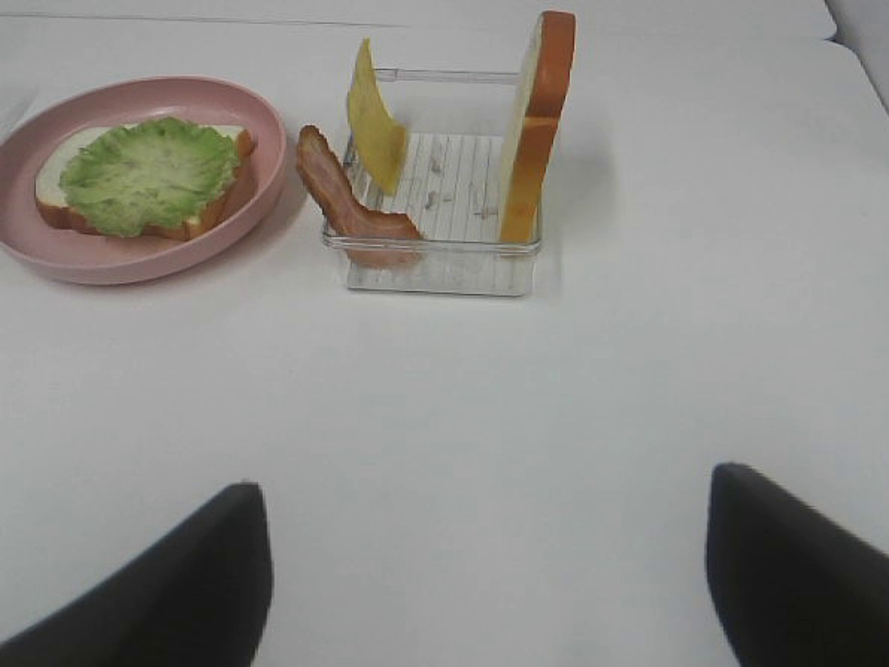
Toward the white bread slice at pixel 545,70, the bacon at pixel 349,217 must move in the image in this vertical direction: up.
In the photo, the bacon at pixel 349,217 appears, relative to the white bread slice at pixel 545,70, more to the left.
